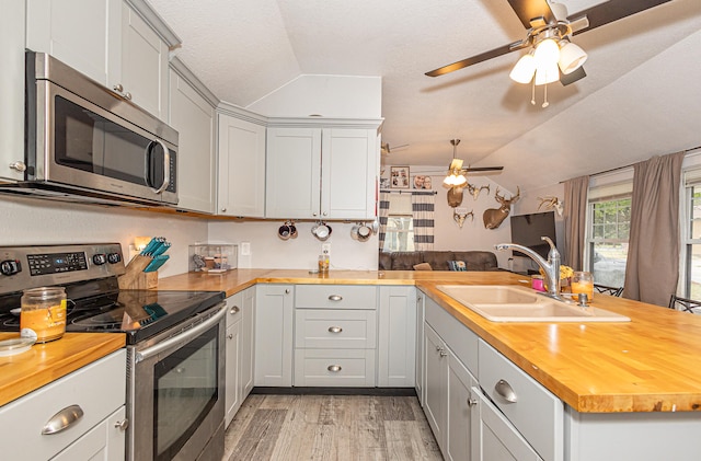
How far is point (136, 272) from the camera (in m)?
1.773
